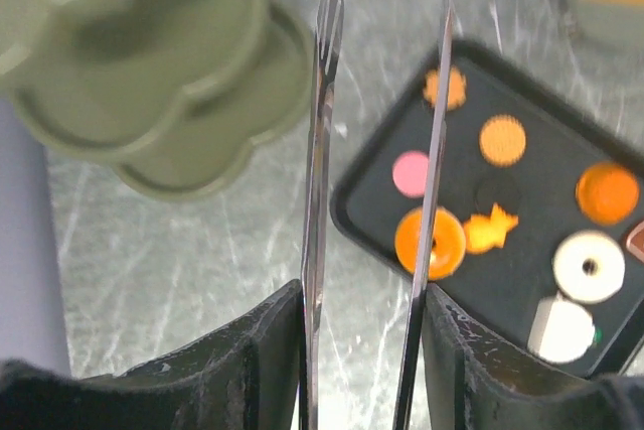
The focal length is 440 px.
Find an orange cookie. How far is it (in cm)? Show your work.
Location: (503, 133)
Opposite edges: (502, 115), (502, 166)
Apparent span = 166 - 115 = 51 px
True span: about 5.3 cm
Distance from the camera = focal length * true span / apparent span = 440 * 5.3 / 51 = 45.7 cm
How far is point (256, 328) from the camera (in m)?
0.097
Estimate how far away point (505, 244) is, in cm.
45.6
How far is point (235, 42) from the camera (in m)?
0.327
